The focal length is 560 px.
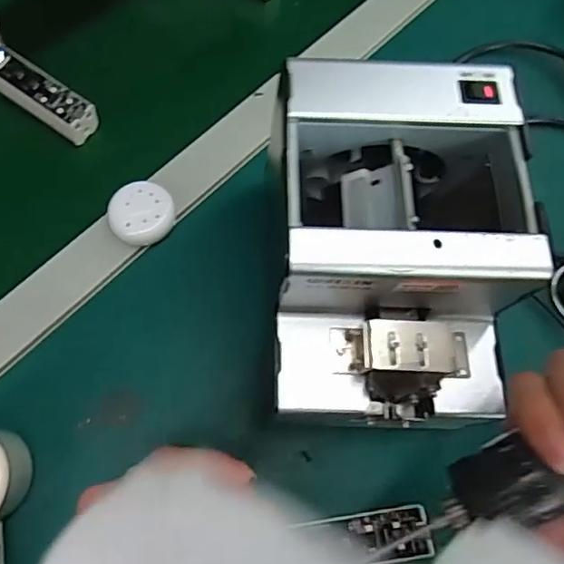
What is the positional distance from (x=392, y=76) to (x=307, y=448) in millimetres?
233

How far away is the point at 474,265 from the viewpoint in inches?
10.64

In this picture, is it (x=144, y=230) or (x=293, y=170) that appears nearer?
(x=293, y=170)

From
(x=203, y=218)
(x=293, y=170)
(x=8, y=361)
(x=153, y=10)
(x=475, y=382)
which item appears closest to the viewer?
(x=293, y=170)

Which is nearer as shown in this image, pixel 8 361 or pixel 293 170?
pixel 293 170

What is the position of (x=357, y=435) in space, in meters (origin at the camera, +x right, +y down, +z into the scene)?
(0.046, 0.095, 0.365)

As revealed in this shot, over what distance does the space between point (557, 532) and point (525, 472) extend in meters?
0.025

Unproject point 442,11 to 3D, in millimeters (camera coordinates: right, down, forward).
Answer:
(154, -262, 533)

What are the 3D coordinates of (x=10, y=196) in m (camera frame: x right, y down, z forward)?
(-0.260, -0.082, 0.509)

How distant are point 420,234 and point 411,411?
0.348 feet

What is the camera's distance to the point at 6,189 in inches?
19.92

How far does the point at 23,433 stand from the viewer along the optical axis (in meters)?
0.352

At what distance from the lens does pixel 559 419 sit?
0.777 ft

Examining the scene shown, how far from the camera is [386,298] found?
327 millimetres

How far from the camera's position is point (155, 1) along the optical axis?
1.673 ft

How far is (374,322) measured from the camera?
0.986 feet

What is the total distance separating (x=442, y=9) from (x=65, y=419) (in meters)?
0.491

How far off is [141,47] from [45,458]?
1.198ft

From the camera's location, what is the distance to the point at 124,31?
1.635 ft

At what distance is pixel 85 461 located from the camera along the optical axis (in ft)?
1.160

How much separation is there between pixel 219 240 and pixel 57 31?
0.259 meters

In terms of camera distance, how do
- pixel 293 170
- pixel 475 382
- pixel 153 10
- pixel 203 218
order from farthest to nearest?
pixel 153 10 → pixel 203 218 → pixel 475 382 → pixel 293 170
